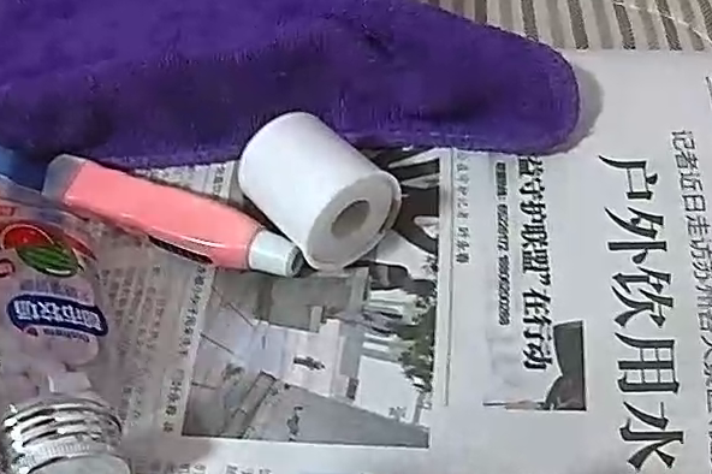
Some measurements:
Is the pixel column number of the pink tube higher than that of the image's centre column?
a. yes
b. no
b.
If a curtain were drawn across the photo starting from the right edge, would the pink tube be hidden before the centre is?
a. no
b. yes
a.
